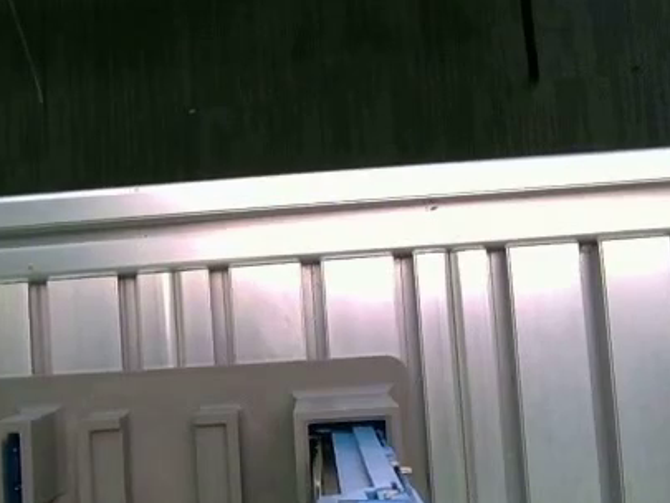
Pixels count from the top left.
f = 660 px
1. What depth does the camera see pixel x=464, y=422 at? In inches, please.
10.8 in.
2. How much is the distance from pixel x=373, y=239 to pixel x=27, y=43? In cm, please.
Around 100.3 cm.
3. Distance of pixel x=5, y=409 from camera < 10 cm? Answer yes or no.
No
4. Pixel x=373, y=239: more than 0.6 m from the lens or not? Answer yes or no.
No
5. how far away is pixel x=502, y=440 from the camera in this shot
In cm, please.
Approximately 27.5 cm.
